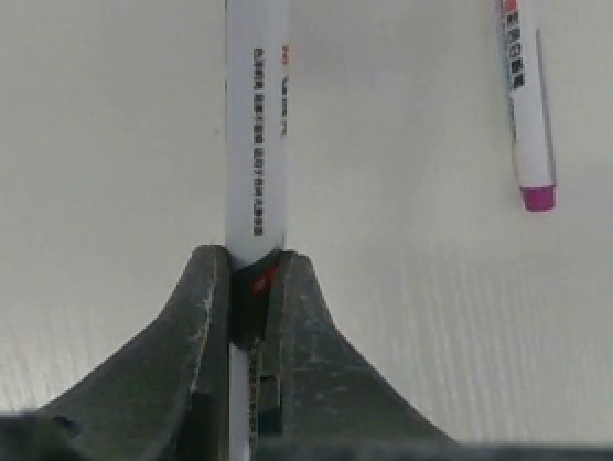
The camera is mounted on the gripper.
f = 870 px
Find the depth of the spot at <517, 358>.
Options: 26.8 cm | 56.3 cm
26.8 cm
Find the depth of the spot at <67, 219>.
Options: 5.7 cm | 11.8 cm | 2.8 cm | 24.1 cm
24.1 cm
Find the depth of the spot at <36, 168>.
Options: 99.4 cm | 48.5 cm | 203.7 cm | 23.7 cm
23.7 cm
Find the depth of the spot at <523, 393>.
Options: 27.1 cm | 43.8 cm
27.1 cm
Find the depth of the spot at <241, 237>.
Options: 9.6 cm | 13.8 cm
13.8 cm
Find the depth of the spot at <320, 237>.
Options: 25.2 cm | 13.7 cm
25.2 cm
